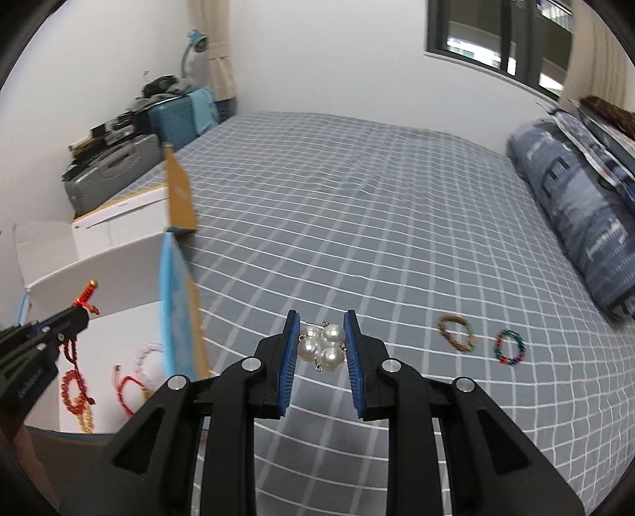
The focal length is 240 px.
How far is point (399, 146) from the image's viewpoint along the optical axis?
836mm

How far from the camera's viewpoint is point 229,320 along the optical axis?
0.312 meters

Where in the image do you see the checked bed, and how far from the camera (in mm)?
[357, 206], 551 mm

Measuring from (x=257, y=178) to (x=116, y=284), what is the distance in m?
0.491

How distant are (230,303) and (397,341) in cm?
23.8

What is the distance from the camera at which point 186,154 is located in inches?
31.66

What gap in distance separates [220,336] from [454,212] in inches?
23.29

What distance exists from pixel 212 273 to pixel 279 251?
0.122 meters

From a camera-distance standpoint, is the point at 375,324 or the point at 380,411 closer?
the point at 380,411

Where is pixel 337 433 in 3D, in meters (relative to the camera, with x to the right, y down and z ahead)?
(0.014, 0.186, 0.213)

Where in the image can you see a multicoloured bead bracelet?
(509,346)

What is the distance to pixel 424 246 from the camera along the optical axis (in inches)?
17.91

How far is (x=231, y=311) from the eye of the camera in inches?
12.68

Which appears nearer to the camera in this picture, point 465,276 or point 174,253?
point 174,253

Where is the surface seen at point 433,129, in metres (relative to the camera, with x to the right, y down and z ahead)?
(0.494, -0.583, 0.914)

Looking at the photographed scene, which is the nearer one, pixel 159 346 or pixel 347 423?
pixel 347 423

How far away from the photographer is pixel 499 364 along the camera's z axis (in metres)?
0.258

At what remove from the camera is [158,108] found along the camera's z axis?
72.3 centimetres

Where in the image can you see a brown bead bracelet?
(457, 337)

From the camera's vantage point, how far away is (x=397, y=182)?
2.175 ft
